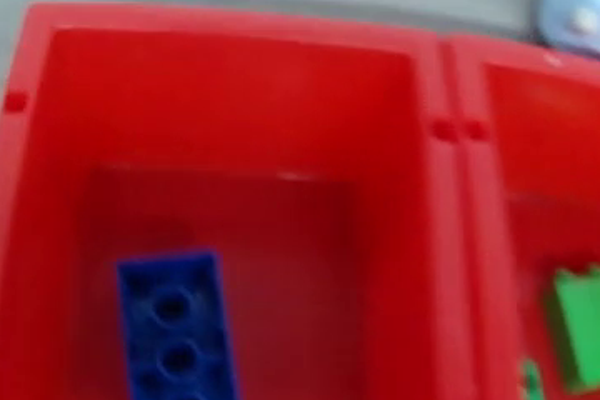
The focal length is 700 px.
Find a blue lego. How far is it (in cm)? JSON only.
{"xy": [177, 349], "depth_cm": 20.4}
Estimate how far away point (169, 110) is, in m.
0.212
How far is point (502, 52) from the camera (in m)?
0.187
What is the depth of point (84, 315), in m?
0.224
